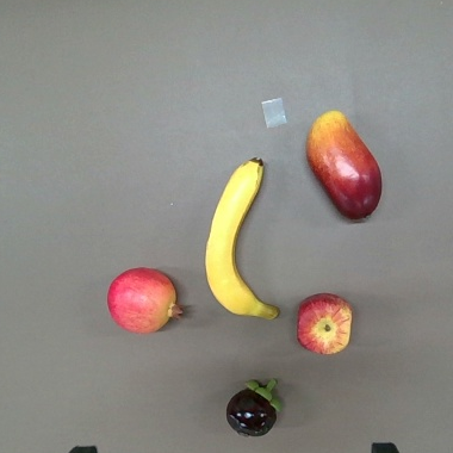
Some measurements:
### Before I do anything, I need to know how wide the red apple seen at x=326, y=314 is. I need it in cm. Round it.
6 centimeters

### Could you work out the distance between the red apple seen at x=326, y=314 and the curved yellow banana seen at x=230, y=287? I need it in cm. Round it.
12 centimeters

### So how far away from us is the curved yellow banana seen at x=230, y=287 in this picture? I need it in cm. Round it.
54 centimeters

